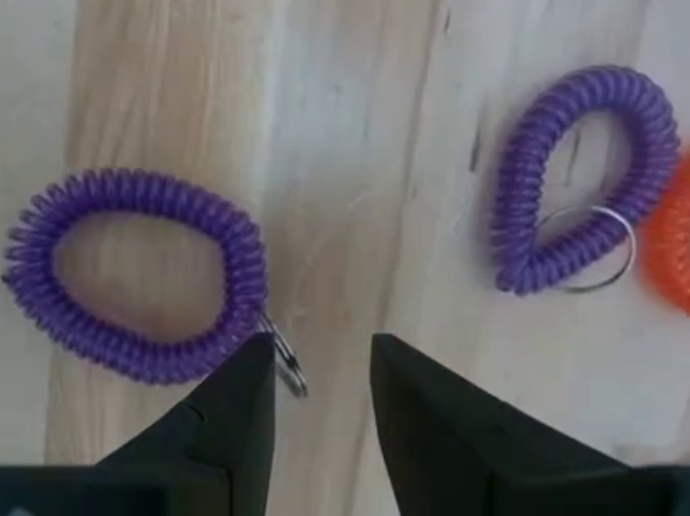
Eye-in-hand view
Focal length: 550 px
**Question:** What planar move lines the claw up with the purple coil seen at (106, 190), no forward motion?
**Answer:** 0.045 metres to the left / 0.029 metres up.

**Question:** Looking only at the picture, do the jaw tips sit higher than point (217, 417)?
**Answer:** Yes.

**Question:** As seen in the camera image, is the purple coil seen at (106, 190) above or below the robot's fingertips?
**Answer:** Above.

